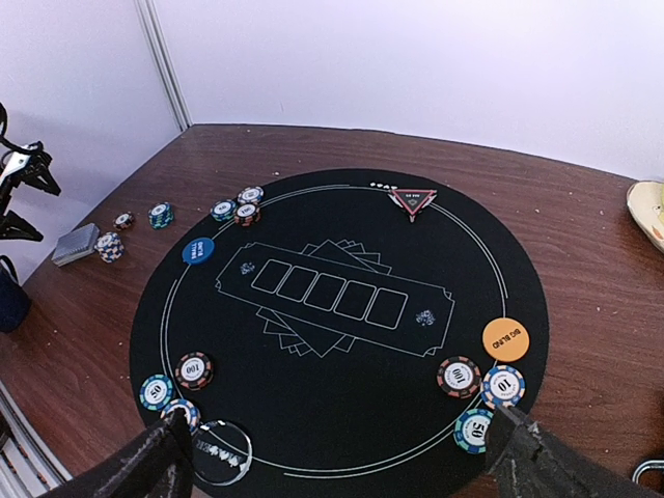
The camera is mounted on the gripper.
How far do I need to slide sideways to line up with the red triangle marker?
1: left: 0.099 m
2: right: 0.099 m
2
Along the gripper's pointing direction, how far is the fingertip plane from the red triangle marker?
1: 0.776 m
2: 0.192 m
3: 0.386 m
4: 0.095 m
3
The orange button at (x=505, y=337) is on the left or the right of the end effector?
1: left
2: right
2
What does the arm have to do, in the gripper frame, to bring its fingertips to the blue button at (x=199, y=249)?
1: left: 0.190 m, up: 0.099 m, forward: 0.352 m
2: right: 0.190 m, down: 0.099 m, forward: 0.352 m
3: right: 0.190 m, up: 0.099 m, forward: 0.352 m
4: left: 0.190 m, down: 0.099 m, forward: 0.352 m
4
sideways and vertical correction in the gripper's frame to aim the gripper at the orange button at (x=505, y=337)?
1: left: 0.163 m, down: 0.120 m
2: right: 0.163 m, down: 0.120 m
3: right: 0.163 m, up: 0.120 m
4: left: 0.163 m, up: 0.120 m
2
